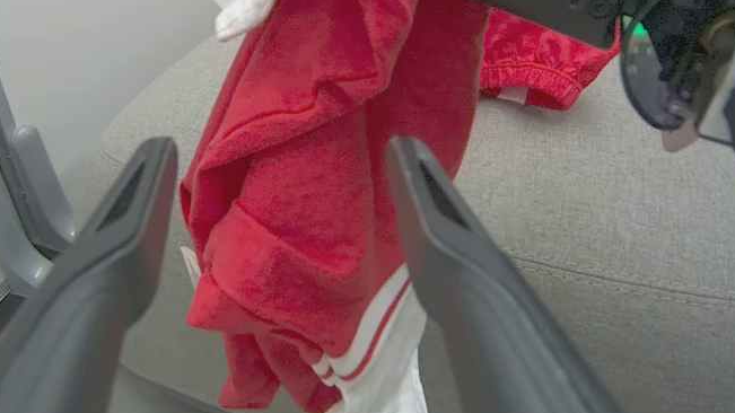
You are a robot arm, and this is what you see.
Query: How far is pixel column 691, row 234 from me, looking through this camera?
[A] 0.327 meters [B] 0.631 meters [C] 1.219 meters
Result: A
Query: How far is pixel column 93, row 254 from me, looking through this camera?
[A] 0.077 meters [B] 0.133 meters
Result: A
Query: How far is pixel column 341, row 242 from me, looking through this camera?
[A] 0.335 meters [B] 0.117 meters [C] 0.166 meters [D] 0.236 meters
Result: C
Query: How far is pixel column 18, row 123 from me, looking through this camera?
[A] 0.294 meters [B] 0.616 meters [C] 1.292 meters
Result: B
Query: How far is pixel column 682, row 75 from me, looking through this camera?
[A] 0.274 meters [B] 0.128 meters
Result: B
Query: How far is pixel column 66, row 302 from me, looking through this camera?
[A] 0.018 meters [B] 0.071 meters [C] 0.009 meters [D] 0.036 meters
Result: B
